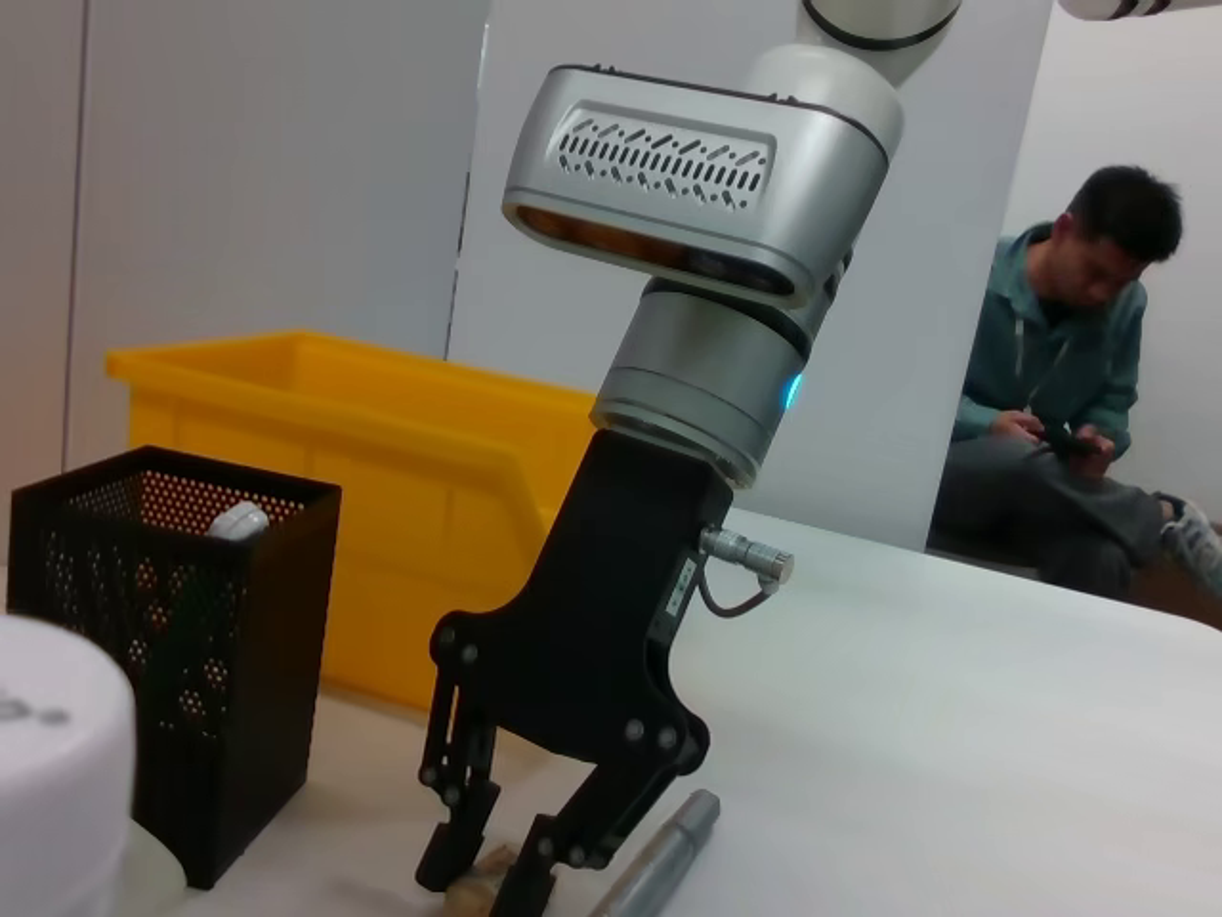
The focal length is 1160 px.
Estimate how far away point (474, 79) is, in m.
0.905
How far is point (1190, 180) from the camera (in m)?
2.621
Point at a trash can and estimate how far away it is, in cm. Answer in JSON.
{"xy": [214, 621], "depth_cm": 32.9}
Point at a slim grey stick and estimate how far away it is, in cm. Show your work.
Pixel: (659, 868)
Edges: (644, 849), (683, 880)
Span in pixels = √((683 - 644)² + (880 - 849)²) = 50 px
Physical span ≈ 1.7 cm
Distance from the camera = focal length · physical span / span in pixels = 1160 · 1.7 / 50 = 39.4 cm
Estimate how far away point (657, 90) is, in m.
0.306
